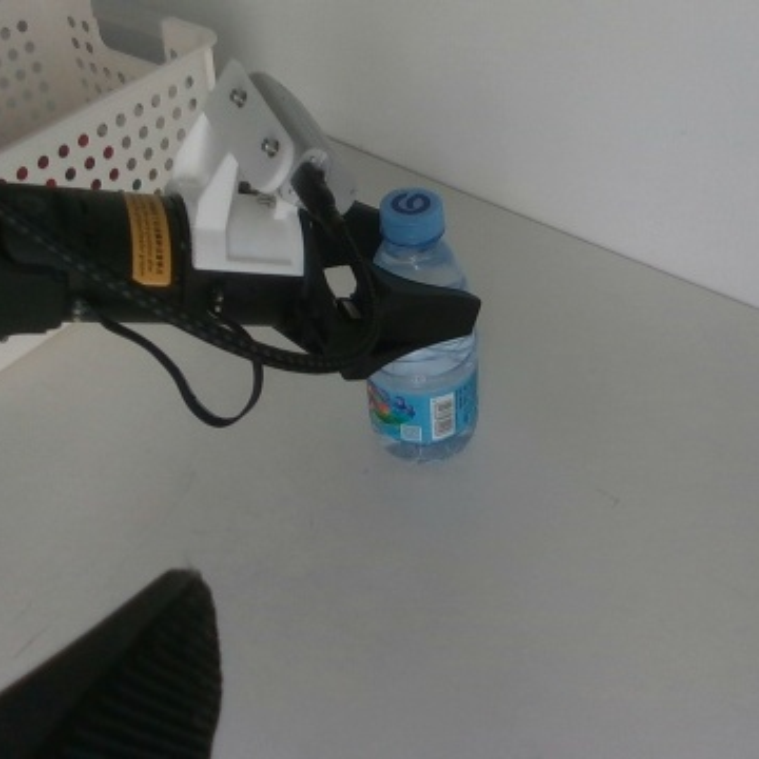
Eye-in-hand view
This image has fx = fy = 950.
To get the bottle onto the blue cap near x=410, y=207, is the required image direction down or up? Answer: up
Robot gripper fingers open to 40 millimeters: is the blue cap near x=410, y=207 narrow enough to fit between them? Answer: yes
